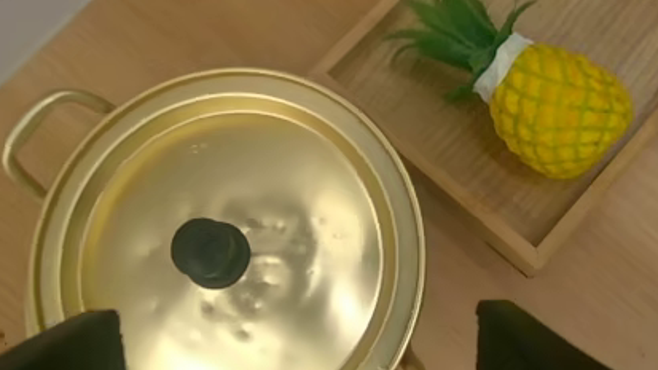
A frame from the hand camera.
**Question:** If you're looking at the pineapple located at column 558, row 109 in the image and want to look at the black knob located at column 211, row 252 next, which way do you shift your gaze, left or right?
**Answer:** left

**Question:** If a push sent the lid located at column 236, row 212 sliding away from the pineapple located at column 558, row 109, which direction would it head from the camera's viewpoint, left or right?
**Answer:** left

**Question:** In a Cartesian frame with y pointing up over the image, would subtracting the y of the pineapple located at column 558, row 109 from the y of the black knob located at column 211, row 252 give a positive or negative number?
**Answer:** negative

